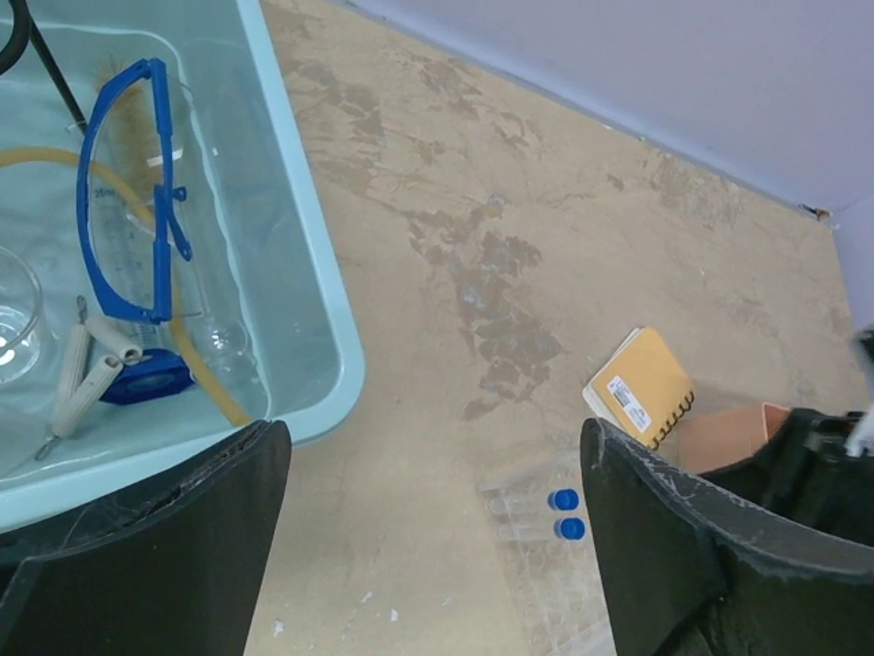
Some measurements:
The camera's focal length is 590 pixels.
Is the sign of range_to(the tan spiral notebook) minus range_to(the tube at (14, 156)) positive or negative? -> Positive
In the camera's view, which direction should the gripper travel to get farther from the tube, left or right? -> Right
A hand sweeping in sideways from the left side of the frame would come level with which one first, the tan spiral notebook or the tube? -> The tube
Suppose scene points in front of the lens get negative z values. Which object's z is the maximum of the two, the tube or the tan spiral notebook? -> The tube
